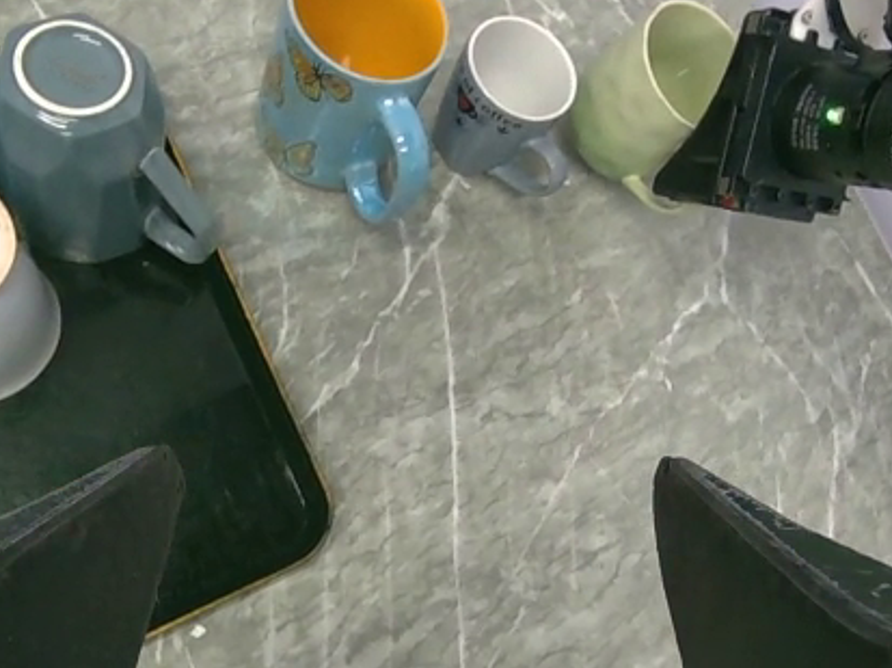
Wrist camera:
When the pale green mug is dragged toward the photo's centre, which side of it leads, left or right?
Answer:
left
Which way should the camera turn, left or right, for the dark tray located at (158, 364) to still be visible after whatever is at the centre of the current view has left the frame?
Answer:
left
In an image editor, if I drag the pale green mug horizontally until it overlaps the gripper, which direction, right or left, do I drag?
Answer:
left
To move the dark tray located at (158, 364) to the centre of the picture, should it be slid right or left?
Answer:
right
